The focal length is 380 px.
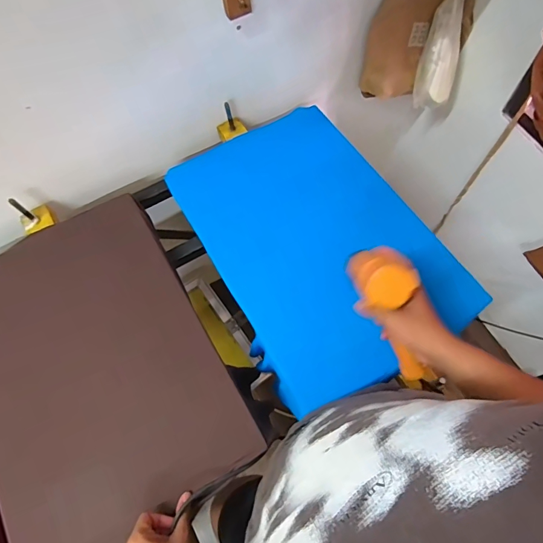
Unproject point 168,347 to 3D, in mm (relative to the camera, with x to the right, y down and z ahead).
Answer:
(-179, 135, 684)

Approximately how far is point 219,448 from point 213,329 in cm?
74.3

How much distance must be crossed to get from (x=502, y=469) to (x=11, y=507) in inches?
27.95

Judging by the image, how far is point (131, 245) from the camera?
0.747 meters

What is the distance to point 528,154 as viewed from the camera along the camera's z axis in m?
0.950

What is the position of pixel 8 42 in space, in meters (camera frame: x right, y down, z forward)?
(-0.474, -0.417, 0.737)

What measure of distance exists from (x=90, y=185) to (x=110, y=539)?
0.772m

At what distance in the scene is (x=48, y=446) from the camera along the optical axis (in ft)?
2.095

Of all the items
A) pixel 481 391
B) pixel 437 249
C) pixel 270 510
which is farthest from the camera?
pixel 437 249

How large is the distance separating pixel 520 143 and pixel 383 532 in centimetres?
106.5

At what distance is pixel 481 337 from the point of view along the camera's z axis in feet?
4.749

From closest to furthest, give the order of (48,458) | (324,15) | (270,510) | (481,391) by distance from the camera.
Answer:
1. (270,510)
2. (481,391)
3. (48,458)
4. (324,15)

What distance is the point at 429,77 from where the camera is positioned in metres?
0.969

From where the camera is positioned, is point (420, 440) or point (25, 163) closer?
point (420, 440)

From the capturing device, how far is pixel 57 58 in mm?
792

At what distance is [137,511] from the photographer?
60.5cm

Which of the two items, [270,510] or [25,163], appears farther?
[25,163]

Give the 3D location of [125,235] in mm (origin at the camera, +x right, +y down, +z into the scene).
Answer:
(-277, -68, 754)

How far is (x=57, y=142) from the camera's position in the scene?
0.903 metres

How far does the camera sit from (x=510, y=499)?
0.631ft

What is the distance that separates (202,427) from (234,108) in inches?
29.00

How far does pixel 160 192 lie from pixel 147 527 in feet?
2.258

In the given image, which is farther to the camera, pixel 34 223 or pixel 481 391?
pixel 34 223
